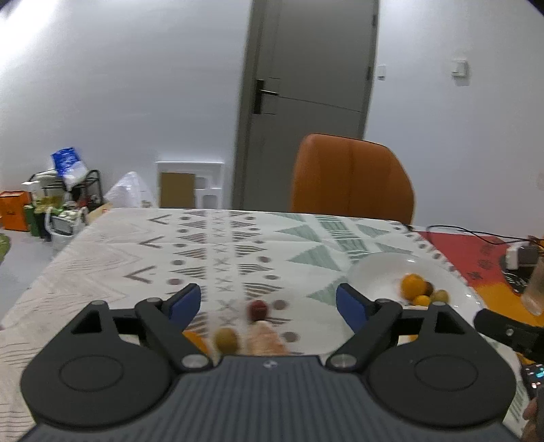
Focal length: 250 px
Operator: At what distance from the camera does the surface at x=212, y=78 appear? Round it. Spell it out.
Robot: One hundred thirty-nine centimetres
Operator: What is the distance between the camera and the surface at x=353, y=95? Round it. Spell it out.
Robot: One hundred fifty-four centimetres
Operator: How far off is the surface at x=246, y=224 from whoever took this picture? Round it. Spell it out.
Robot: Forty-seven centimetres
Operator: Work out whether the surface at x=403, y=69 or the surface at x=185, y=113 is the more distant one.
Robot: The surface at x=185, y=113
Operator: Could you estimate how far the surface at x=96, y=322 is from the camera? Round it. Spell it out.
Robot: Eight centimetres
Operator: Tell me how far it is between the surface at x=212, y=78 and the surface at x=353, y=95. Round it. Spell it out.
Robot: Ninety-seven centimetres
